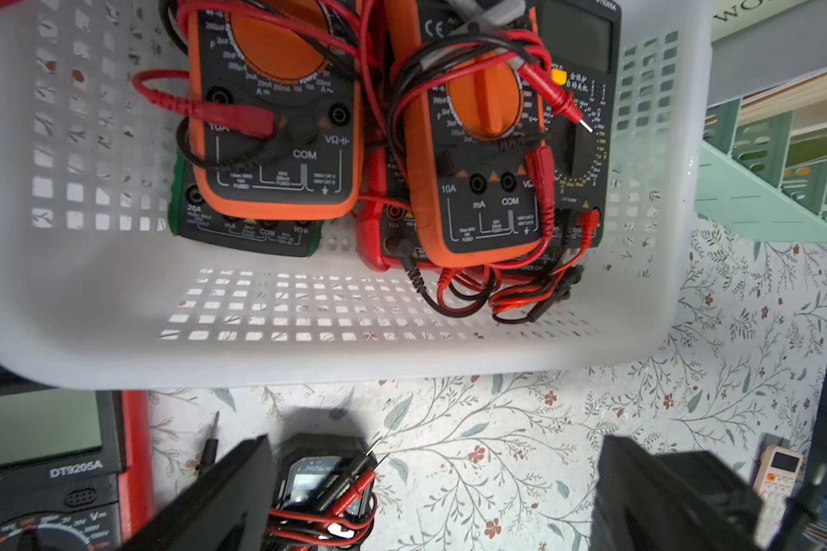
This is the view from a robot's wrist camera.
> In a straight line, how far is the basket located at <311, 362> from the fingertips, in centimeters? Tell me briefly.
Close to 7.4 cm.
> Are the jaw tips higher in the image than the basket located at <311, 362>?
No.
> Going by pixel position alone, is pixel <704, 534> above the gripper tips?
No.
